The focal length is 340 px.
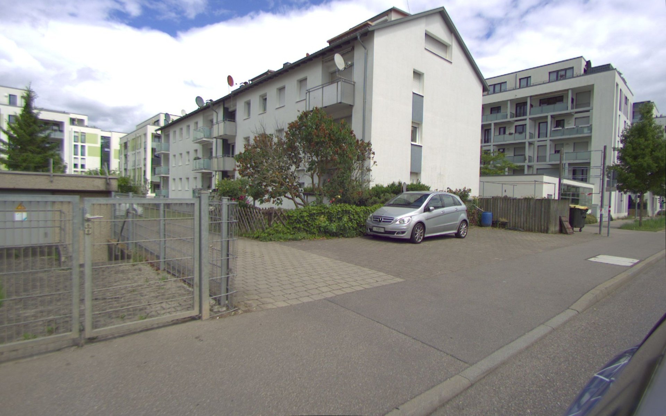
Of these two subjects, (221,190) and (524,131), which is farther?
(524,131)

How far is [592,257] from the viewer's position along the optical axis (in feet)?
28.7

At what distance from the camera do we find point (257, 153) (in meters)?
10.6

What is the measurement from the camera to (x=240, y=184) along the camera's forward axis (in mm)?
15568

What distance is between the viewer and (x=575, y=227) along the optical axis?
1781 cm

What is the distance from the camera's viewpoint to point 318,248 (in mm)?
8436

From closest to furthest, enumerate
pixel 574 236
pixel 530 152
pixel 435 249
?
1. pixel 435 249
2. pixel 574 236
3. pixel 530 152

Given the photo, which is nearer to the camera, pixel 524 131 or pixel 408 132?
pixel 408 132

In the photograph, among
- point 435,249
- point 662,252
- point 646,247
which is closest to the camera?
point 435,249

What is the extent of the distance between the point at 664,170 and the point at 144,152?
67981 mm

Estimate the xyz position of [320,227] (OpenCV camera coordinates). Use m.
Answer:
(-0.24, 0.69, 10.59)

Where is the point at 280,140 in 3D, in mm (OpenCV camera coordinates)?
(-1685, -2165, 12164)

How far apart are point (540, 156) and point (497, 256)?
42.7 meters

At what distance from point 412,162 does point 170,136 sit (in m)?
33.0

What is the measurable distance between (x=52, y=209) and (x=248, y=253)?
19.1 ft

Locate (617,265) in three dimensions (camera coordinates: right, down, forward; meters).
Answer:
(6.42, 1.31, 7.64)

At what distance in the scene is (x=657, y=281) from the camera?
675 centimetres

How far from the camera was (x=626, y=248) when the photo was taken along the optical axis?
10.5m

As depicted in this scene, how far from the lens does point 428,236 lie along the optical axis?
11.7 metres

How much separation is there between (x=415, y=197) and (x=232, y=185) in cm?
781

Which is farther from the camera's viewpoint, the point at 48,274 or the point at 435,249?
the point at 435,249

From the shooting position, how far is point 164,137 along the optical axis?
143 ft

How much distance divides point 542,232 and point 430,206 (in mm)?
7013
